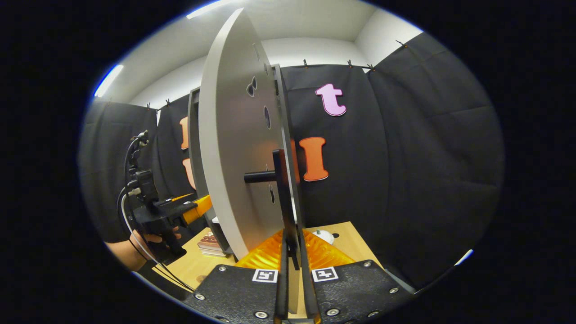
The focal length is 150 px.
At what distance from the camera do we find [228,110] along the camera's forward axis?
8.6 cm

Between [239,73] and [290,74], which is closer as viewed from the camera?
[239,73]

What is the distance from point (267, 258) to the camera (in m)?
0.079

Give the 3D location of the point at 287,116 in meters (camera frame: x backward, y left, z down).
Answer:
(-0.362, 0.002, -0.147)

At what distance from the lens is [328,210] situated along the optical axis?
706 millimetres

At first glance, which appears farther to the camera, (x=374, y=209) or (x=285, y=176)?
(x=374, y=209)

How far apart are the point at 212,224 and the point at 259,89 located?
19.72 inches

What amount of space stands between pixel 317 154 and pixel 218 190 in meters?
0.627

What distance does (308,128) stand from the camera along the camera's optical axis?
663 mm

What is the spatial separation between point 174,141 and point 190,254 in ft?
2.538

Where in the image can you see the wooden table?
[193, 265]

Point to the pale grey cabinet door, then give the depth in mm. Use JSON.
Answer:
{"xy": [234, 148], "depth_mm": 94}

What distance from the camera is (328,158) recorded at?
26.55 inches

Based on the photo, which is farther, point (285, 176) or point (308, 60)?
point (308, 60)

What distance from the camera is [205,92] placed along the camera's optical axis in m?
0.068

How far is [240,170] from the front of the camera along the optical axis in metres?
0.100

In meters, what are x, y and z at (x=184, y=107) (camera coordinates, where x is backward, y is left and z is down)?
(-0.730, 0.724, -0.456)

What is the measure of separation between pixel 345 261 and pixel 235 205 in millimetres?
84

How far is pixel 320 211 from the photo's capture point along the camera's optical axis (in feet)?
2.329
